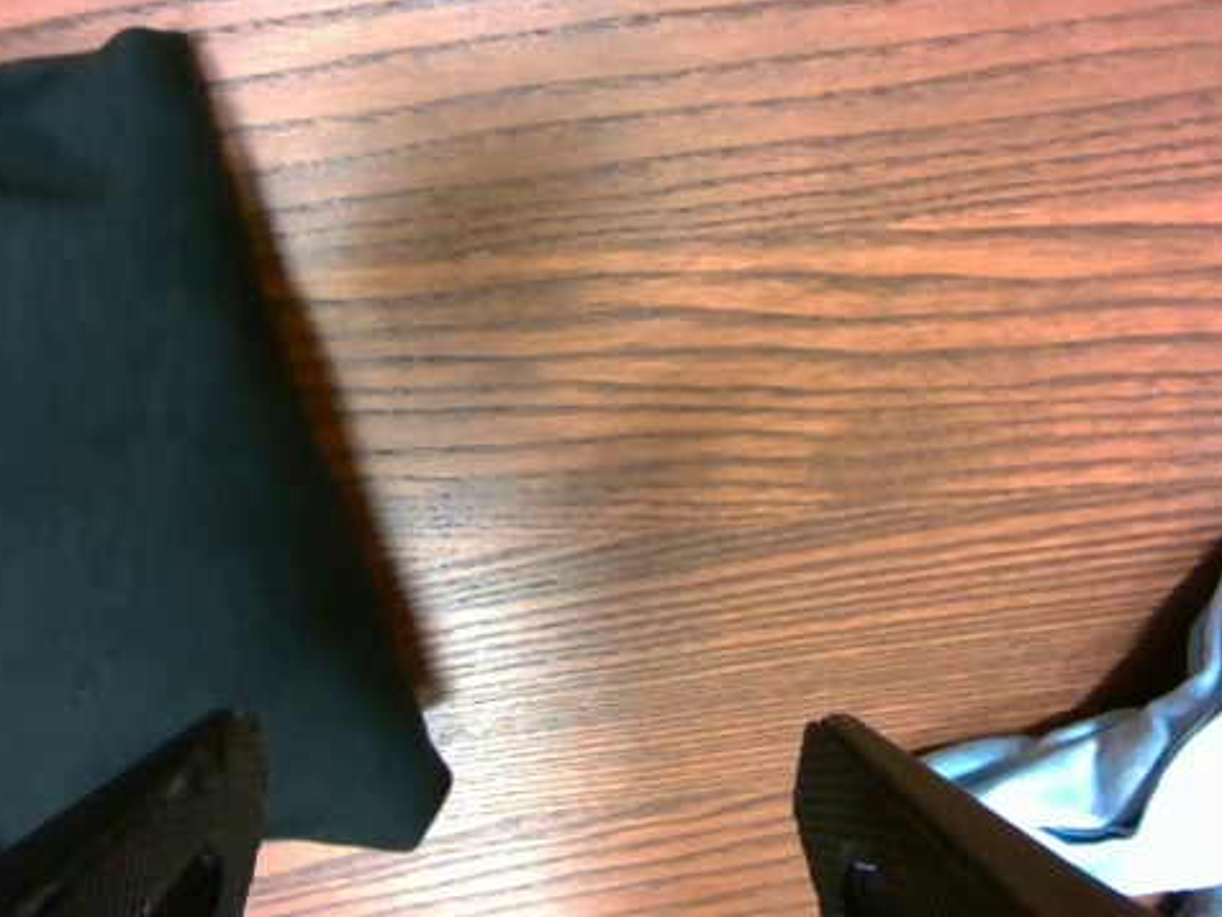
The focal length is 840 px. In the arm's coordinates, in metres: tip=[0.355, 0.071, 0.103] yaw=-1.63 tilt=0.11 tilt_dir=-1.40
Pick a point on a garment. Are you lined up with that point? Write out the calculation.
Garment: pixel (37, 556)
Where the gripper would land: (481, 417)
Offset right in the picture: about -0.101 m
Offset up in the picture: about -0.025 m
Picture right, in the arm's axes = (cos(yaw), sin(yaw)) = (cos(-1.63), sin(-1.63)) = (-0.059, -0.998)
Picture up, in the arm's axes = (-sin(yaw), cos(yaw)) = (0.998, -0.059)
Move = offset right * picture right + offset up * picture up = -0.101 * (-0.059, -0.998) + (-0.025) * (0.998, -0.059) = (-0.019, 0.102) m
Goal = tip + move = (0.355, 0.071) + (-0.019, 0.102) = (0.336, 0.173) m
Distance to move = sqrt((-0.019)^2 + 0.102^2) = 0.104 m
Lined up (within 0.02 m)? 0.104 >= 0.02, so no
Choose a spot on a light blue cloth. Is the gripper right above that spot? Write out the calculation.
Light blue cloth: pixel (1189, 792)
Where the gripper would land: (481, 417)
Offset right in the picture: about 0.179 m
Offset up in the picture: about -0.095 m
Picture right, in the arm's axes = (cos(yaw), sin(yaw)) = (cos(-1.63), sin(-1.63)) = (-0.059, -0.998)
Picture up, in the arm's axes = (-sin(yaw), cos(yaw)) = (0.998, -0.059)
Move = offset right * picture right + offset up * picture up = 0.179 * (-0.059, -0.998) + (-0.095) * (0.998, -0.059) = (-0.105, -0.173) m
Goal = tip + move = (0.355, 0.071) + (-0.105, -0.173) = (0.250, -0.102) m
Distance to move = sqrt((-0.105)^2 + (-0.173)^2) = 0.202 m
Lined up (within 0.02 m)? 0.202 >= 0.02, so no
